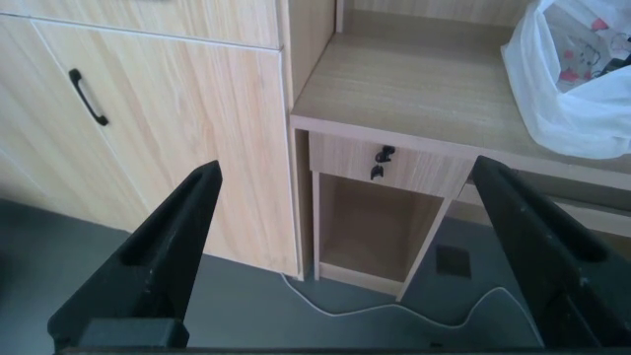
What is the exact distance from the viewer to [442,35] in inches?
26.83

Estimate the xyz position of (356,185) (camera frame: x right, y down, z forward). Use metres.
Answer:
(0.138, 0.008, 1.079)

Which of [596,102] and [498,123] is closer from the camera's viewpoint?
[596,102]

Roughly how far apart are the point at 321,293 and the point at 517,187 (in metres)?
0.924

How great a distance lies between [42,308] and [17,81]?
69.1 cm

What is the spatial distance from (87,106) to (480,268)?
1.110 metres

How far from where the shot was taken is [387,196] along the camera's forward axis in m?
1.054

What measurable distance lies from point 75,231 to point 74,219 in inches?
2.01

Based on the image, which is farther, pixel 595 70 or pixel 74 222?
pixel 74 222

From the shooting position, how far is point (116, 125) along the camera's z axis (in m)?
0.632

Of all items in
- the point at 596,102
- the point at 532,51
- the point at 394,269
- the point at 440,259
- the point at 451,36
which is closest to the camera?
the point at 596,102

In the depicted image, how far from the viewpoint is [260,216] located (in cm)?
74.1

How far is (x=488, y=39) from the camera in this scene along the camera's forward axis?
0.671 metres

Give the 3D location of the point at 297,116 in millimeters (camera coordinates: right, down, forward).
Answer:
(-28, -105, 509)

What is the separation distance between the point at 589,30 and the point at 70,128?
1.026 metres

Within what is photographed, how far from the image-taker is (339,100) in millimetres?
537

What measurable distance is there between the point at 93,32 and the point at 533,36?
26.61 inches

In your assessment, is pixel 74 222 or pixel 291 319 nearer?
pixel 291 319

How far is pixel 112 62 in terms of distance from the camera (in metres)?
0.519

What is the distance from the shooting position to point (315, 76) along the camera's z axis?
580 mm

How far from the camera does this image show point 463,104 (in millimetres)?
536

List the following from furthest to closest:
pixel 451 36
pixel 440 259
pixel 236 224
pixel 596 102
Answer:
pixel 440 259
pixel 236 224
pixel 451 36
pixel 596 102

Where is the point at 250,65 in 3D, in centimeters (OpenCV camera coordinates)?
(-9.2, -17.0, 46.2)
